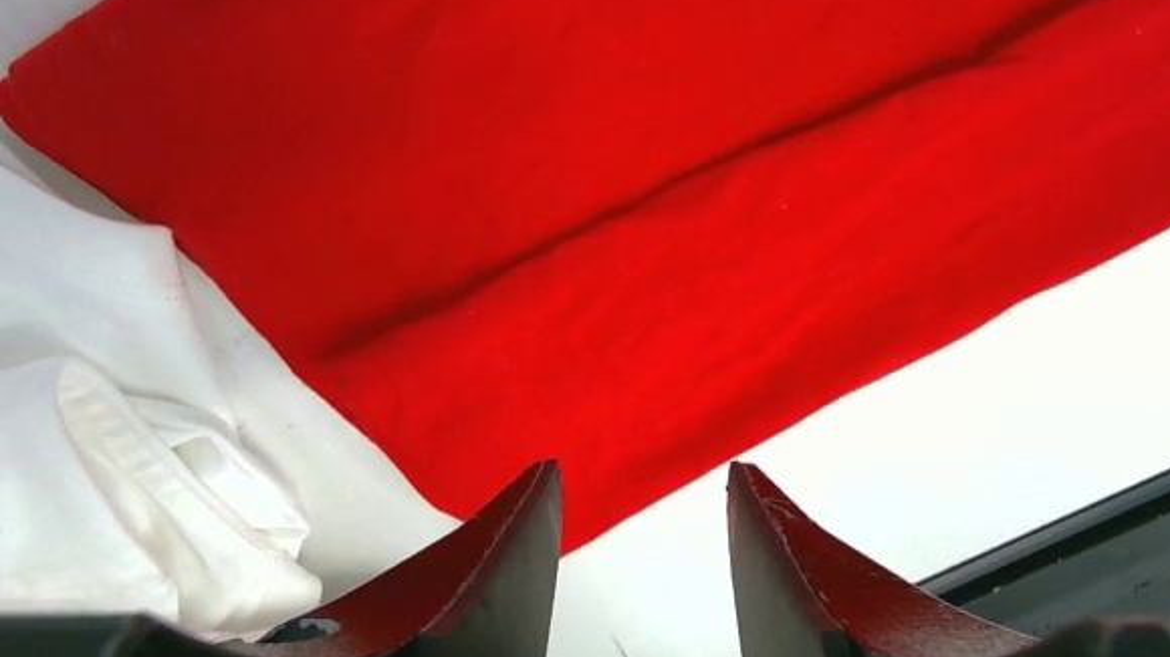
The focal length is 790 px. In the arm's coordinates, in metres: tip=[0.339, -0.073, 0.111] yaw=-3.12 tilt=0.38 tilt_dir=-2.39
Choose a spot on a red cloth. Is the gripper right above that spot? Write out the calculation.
Red cloth: at (594, 180)
Spot straight below the gripper: (549, 253)
Error right in the image ≈ 0.013 m
Error up in the image ≈ 0.021 m
Image right, in the arm's axes = (cos(yaw), sin(yaw)) = (cos(-3.12), sin(-3.12)) = (-1.000, -0.022)
Image up, in the arm's axes = (-sin(yaw), cos(yaw)) = (0.022, -1.000)
Move = error right × image right + error up × image up = 0.013 × (-1.000, -0.022) + 0.021 × (0.022, -1.000) = (-0.013, -0.021) m
New position = tip + move = (0.339, -0.073) + (-0.013, -0.021) = (0.326, -0.094) m
Length of the move = √((-0.013)² + (-0.021)²) = 0.025 m
Lined up (within 0.02 m)? 0.025 ≥ 0.02, so no
